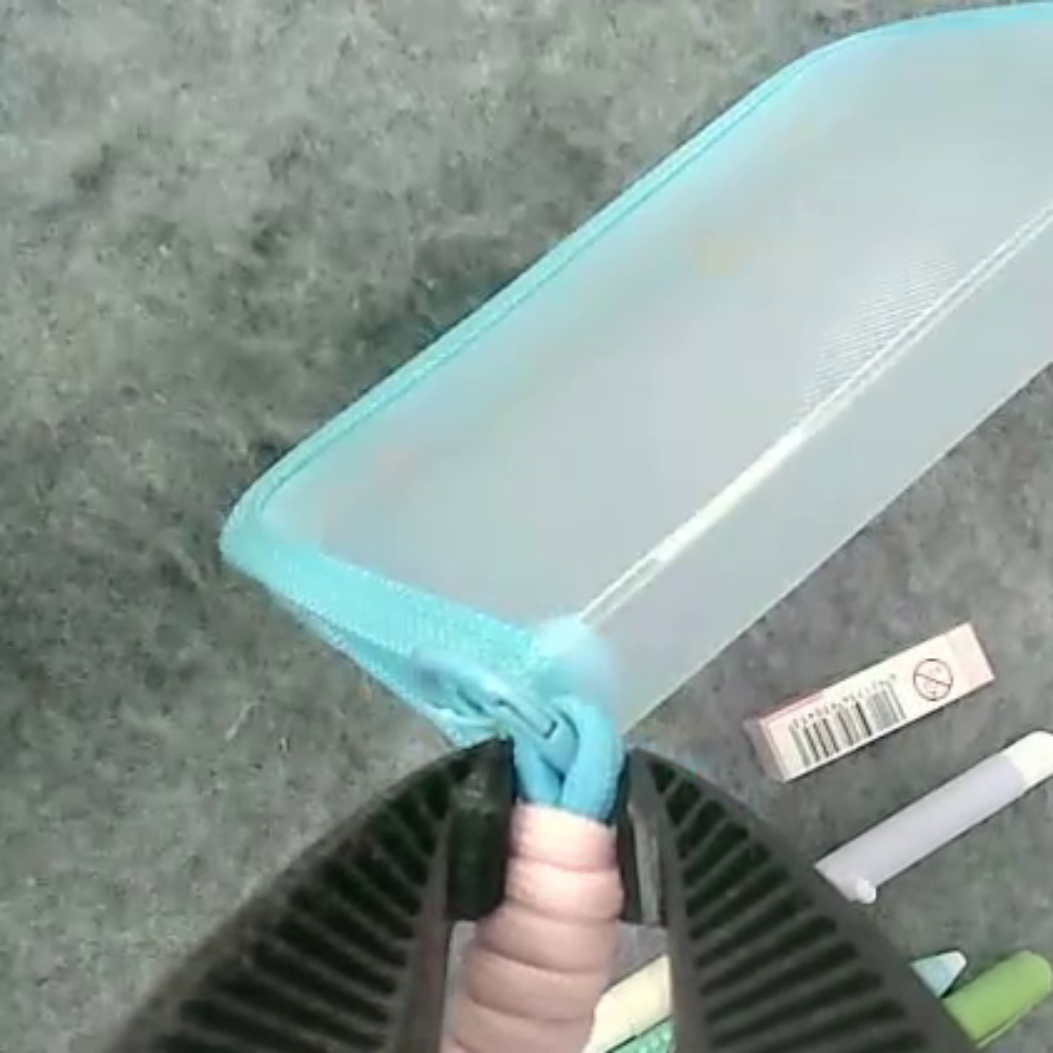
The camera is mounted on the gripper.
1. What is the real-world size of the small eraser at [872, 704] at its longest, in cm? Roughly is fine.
6 centimetres
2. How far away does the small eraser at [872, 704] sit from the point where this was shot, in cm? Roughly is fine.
27 centimetres
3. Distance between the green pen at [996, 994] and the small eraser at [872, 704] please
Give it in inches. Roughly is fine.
3 inches
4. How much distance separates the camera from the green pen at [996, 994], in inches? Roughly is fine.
11 inches
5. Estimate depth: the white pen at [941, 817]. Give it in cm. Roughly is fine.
27 centimetres
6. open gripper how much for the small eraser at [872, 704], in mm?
16 millimetres
